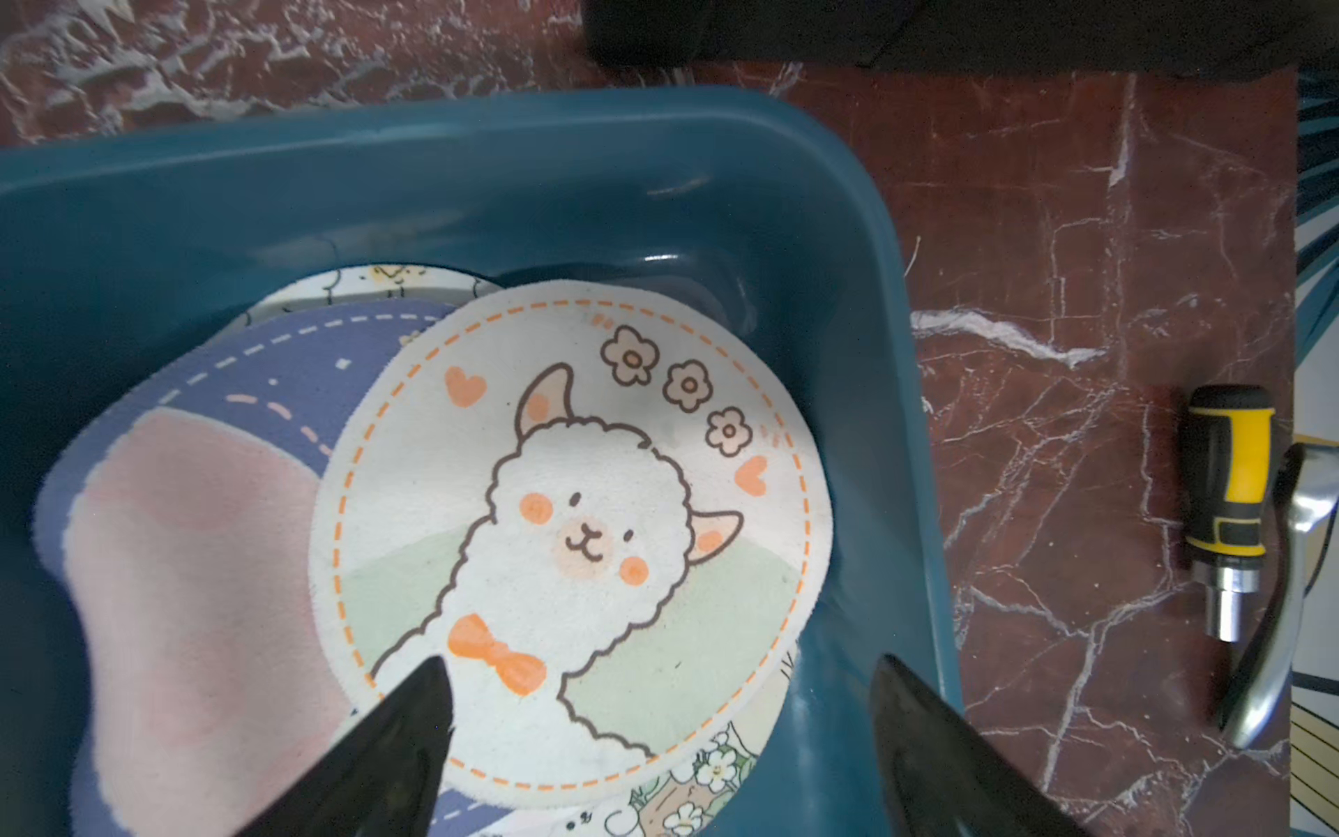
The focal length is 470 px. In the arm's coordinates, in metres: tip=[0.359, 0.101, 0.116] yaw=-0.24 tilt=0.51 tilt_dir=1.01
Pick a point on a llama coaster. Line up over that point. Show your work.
Llama coaster: at (572, 536)
Spot straight below the gripper: (624, 568)
Error right in the image ≈ -0.018 m
Error up in the image ≈ 0.011 m
Image right, in the arm's axes = (cos(yaw), sin(yaw)) = (cos(-0.24), sin(-0.24)) = (0.971, -0.238)
Image up, in the arm's axes = (-sin(yaw), cos(yaw)) = (0.238, 0.971)
Move = error right × image right + error up × image up = -0.018 × (0.971, -0.238) + 0.011 × (0.238, 0.971) = (-0.015, 0.015) m
Goal = tip + move = (0.359, 0.101) + (-0.015, 0.015) = (0.344, 0.116) m
Distance to move = √((-0.015)² + 0.015²) = 0.021 m
Lined up before moving (within 0.02 m)? 0.021 ≥ 0.02, so no
